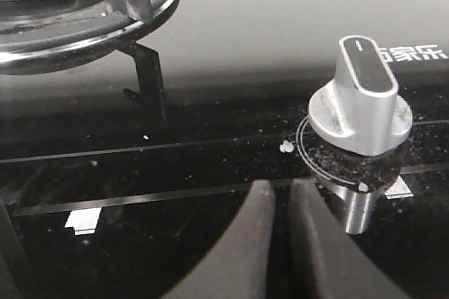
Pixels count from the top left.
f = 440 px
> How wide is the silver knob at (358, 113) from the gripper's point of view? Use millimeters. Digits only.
37
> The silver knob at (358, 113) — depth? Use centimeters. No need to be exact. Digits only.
16
